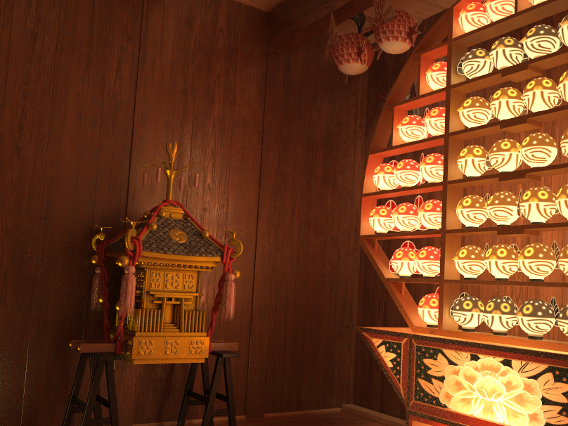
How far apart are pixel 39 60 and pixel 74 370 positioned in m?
1.59

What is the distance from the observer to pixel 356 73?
3.15 m

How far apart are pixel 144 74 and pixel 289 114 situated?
0.96m

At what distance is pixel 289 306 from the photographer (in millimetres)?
3916

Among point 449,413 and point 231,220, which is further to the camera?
point 231,220

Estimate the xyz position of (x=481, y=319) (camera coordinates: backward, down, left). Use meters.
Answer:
(-2.58, 0.45, -0.84)

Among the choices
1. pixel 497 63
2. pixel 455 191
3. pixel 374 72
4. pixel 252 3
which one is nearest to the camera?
pixel 497 63

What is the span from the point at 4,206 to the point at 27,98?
554 mm

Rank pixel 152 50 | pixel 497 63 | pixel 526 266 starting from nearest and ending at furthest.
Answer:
pixel 526 266, pixel 497 63, pixel 152 50

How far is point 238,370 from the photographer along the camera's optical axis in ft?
12.2

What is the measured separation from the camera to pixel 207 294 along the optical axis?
364cm

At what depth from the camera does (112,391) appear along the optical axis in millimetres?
2857

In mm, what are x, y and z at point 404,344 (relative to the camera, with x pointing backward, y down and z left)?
(-2691, 579, -530)

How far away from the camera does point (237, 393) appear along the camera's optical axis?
369 centimetres

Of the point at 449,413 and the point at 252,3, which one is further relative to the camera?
the point at 252,3

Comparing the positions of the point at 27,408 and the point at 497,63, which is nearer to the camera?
the point at 497,63

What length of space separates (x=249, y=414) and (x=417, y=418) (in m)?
1.41

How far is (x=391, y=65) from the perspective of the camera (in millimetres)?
4178

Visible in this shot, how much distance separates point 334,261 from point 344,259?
0.08m

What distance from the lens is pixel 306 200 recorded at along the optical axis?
4.04 m

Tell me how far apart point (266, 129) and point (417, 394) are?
77.2 inches

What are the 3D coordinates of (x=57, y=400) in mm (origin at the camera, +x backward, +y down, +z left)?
(-3176, 946, 1138)

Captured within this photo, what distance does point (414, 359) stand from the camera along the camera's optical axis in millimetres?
2630
